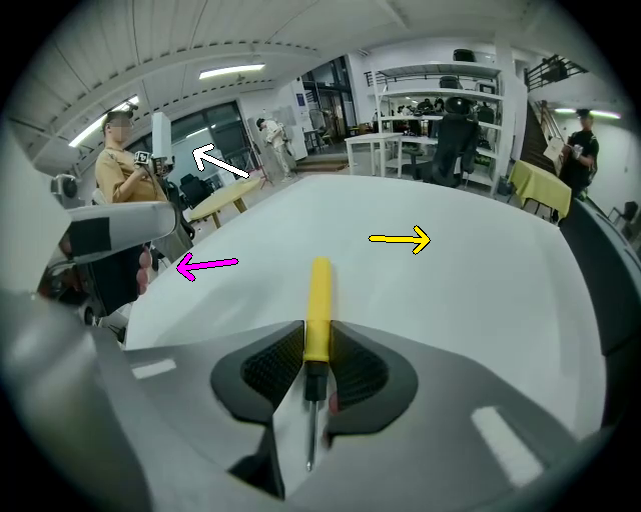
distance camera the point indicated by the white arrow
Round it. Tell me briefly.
The point indicated by the white arrow sits about 274 cm away.

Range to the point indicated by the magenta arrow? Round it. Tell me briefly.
Its depth is about 24 cm.

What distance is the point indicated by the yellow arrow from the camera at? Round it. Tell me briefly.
About 16 cm.

